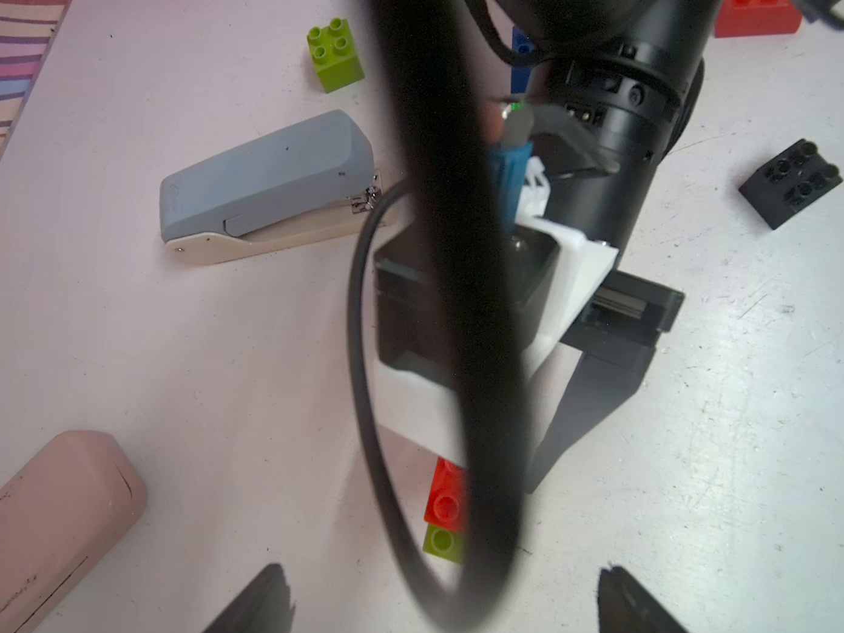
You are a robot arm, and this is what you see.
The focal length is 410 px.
Where does the pink case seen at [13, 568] sit laterally compared with the fingertips in cm? Return JSON. Use signs: + is right. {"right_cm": -25.3}
Where does the grey-blue stapler sit laterally compared with the fingertips in cm? Return JSON. Positive means right. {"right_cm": -9.8}
What forward advance puts the fingertips level with the pink case in cm? Return JSON. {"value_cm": 10.1}
